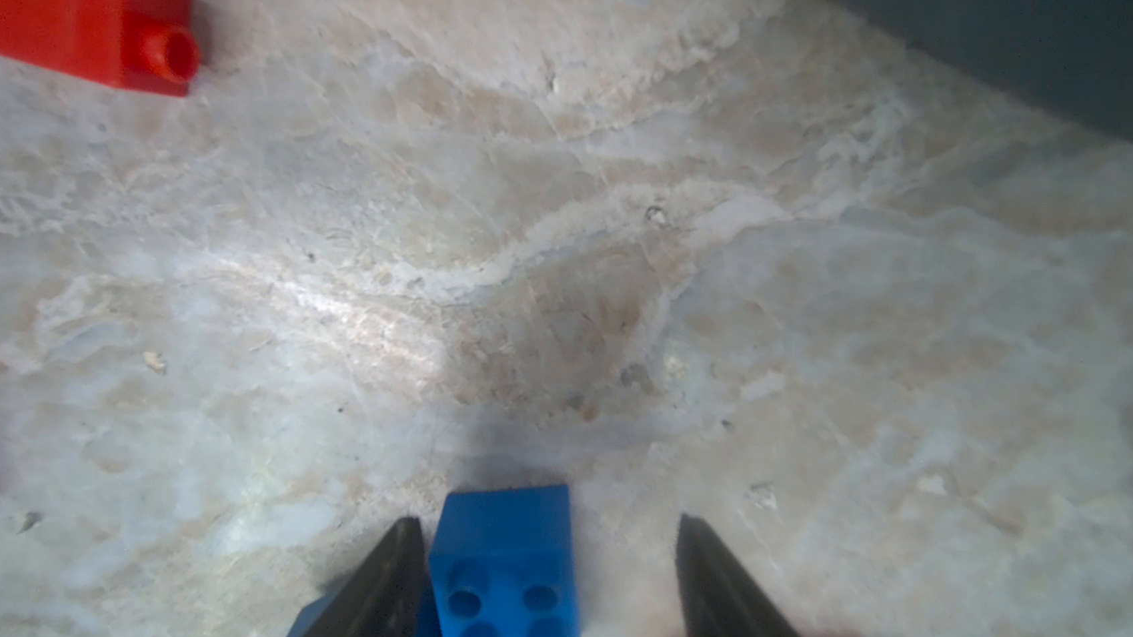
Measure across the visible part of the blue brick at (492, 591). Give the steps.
Actual span ≈ 3.0 cm
Opposite edges: (436, 596), (574, 586)
Apparent span = √((574 - 436)² + (596 - 586)²) = 138 px
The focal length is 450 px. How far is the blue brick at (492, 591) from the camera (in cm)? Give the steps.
Depth = focal length × actual span / apparent span = 450 × 3.0 / 138 = 9.8 cm
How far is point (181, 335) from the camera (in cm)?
10.5
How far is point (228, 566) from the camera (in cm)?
12.2
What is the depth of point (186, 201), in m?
0.097
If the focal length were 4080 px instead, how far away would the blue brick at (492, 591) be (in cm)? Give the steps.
Depth = focal length × actual span / apparent span = 4080 × 3.0 / 138 = 88.7 cm
